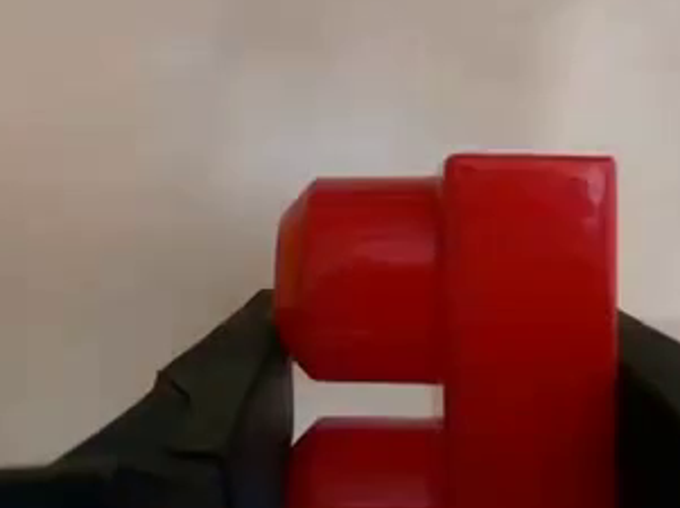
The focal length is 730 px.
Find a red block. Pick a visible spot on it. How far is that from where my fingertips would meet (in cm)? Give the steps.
Where the fingertips would meet: at (426, 318), depth ≈ 10.9 cm
Red block: at (466, 369), depth ≈ 7.7 cm
Forward = object depth − fingertip depth = 7.7 − 10.9 = -3.2 cm
Right of the fingertips ≈ 0.1 cm
Down from the fingertips ≈ 0.0 cm
Distance = √(forward² + right² + down²) = √((-3.2)² + 0.1² + 0.0²) = 3.2 cm
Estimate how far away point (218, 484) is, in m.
0.06
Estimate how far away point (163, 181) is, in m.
0.20
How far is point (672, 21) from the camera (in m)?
0.24
